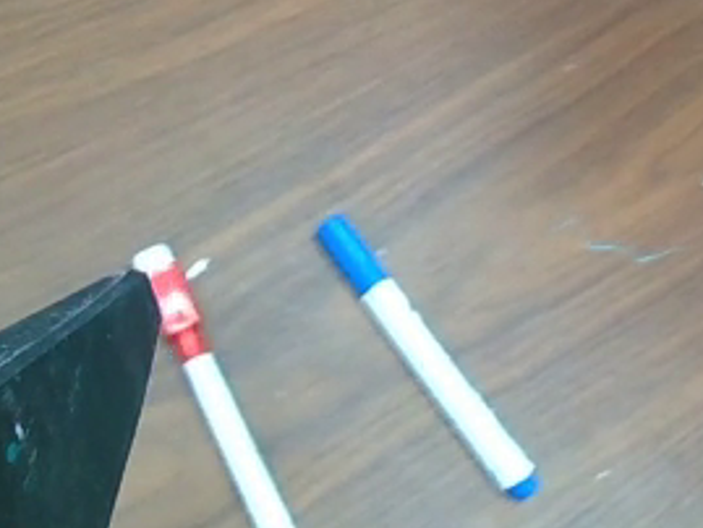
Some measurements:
How far into the scene is pixel column 602, row 346, counting from the camera (millimetres)? Just the number.
Answer: 394
Give me the range from the camera to pixel column 604, row 241. Report lengths in millimetres. Just the number.
Answer: 405
Estimate the true distance between pixel column 604, row 241 and pixel column 160, row 71. Report lengths in millimetres. Just the number.
Answer: 186
depth of pixel column 636, row 205
Report lengths in millimetres. Just the number.
Answer: 410
Compute the norm of the vector from pixel column 636, row 205 to pixel column 602, row 346. Report lengths in millimetres. Just the number.
Answer: 61
Are the camera and pixel column 686, row 3 separated by more than 800 mm? Return a boolean.
Answer: false
If I drew a straight line from pixel column 686, row 3 to pixel column 77, row 74, how long would it be (millimetres)? Just the number.
Answer: 261
